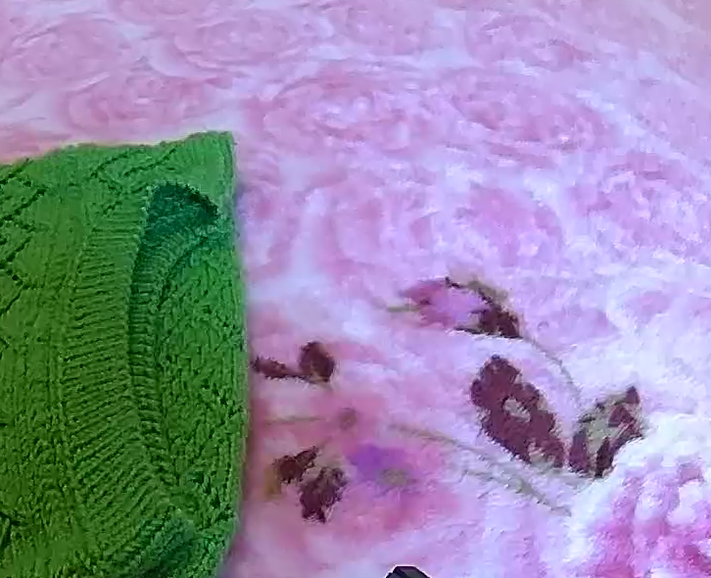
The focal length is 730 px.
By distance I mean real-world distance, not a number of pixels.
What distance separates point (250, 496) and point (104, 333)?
0.075m

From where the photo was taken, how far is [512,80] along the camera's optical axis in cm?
45.4

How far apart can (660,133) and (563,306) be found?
0.624 ft

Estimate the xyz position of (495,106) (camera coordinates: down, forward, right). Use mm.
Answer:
(-109, 426, 86)

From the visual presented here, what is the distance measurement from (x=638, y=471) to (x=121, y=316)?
18.5 cm

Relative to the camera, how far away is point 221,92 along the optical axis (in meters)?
0.439

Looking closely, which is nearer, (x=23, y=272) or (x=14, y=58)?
(x=23, y=272)

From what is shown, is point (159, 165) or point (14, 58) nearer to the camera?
point (159, 165)

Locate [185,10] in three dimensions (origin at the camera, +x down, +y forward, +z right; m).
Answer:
(-0.227, 0.550, -0.124)

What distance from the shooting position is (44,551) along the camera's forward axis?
0.581 ft

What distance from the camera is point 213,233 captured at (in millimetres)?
298

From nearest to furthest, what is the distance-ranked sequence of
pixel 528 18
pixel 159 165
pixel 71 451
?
pixel 71 451 → pixel 159 165 → pixel 528 18

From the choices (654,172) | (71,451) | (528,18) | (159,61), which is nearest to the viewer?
(71,451)

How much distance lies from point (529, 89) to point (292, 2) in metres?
0.214

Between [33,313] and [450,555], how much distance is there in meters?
0.166

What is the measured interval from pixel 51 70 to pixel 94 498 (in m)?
0.390

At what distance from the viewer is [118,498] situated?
190 mm

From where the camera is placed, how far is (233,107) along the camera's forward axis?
0.424m

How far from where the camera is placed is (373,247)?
0.316 metres

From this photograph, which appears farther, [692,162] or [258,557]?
[692,162]

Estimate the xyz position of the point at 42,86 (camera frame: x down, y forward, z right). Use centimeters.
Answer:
(-14.7, 46.2, -20.6)

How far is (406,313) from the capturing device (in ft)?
0.938

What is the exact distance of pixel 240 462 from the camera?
0.217 m
